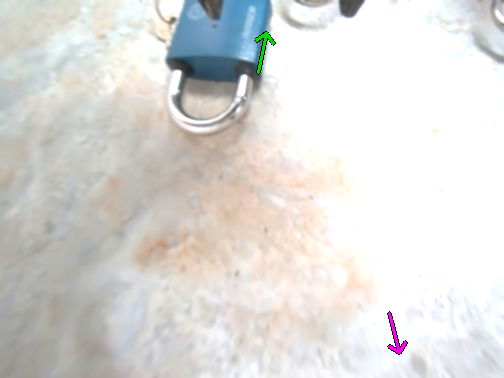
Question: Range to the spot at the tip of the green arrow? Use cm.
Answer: 12 centimetres.

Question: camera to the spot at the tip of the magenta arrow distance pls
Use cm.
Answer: 9 centimetres.

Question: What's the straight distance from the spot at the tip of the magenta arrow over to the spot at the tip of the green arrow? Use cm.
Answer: 13 centimetres.

